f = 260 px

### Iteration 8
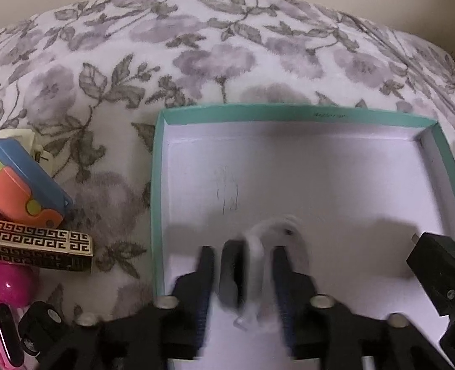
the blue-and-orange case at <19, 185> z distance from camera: 4.7 inches
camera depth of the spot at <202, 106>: 6.0 inches
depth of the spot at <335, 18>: 10.4 inches
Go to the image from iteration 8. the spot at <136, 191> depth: 6.4 inches
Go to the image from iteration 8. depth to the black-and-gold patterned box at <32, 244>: 4.4 inches

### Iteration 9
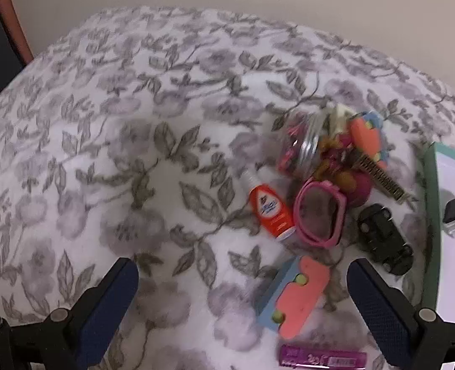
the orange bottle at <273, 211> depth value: 9.1 inches
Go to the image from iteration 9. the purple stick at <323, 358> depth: 6.8 inches
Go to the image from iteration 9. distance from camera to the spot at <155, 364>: 7.3 inches
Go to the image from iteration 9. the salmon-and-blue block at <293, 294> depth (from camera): 7.7 inches
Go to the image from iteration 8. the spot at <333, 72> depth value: 8.6 inches
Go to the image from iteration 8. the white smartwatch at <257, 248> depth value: 4.2 inches
